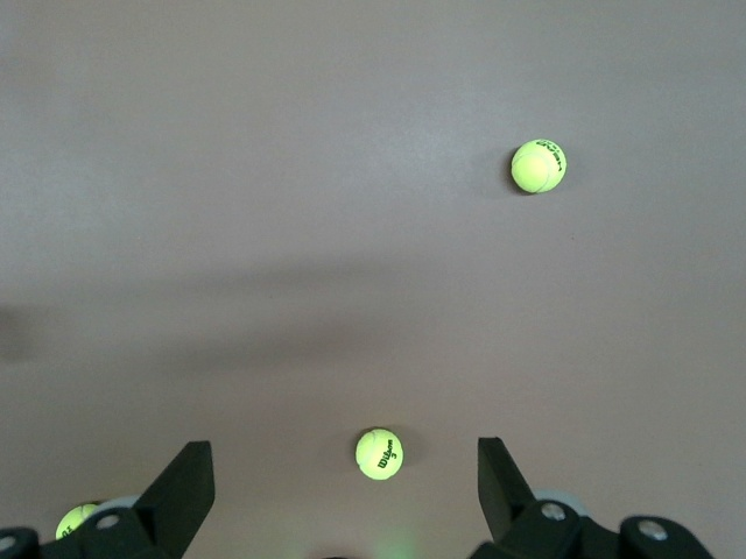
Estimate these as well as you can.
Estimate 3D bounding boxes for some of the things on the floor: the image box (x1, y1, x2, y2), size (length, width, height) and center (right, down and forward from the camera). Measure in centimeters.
1. yellow tennis ball: [512, 139, 566, 193]; [6.2, 5.8, 6.0]; [21.0, -14.6, 58.3] cm
2. yellow tennis ball: [356, 429, 403, 481]; [6.3, 6.0, 6.1]; [0.9, 24.9, 65.9] cm

